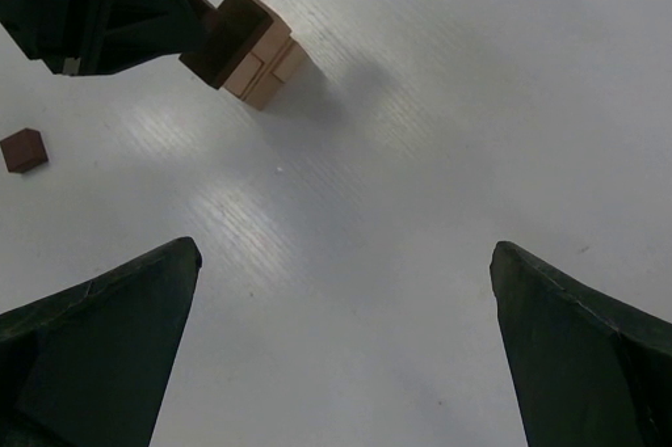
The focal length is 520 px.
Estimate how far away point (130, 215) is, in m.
0.428
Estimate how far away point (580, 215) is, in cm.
36.8
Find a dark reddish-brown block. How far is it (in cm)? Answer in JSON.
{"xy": [25, 151], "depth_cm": 43.6}
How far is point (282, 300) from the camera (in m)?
0.401
